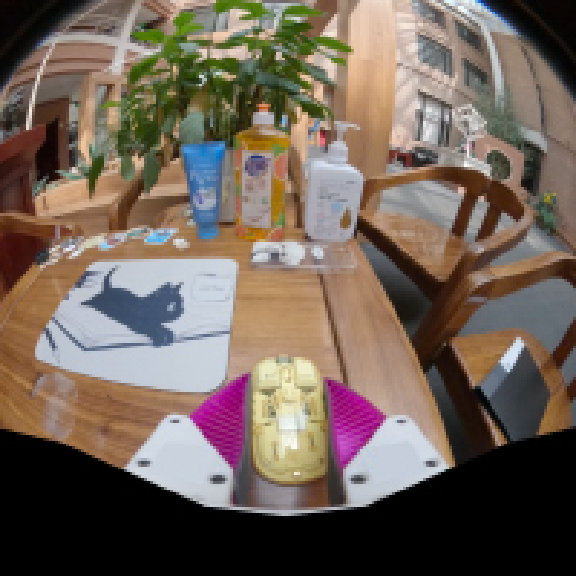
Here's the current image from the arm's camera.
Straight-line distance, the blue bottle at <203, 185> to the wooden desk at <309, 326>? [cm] around 26.9 cm
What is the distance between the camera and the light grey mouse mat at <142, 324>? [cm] around 24.0 cm
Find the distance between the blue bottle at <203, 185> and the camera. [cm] around 35.3 cm
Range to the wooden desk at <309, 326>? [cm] around 25.9 cm
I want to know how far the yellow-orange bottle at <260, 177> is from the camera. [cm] around 33.8 cm
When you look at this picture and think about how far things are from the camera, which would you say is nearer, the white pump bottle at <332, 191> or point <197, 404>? point <197, 404>
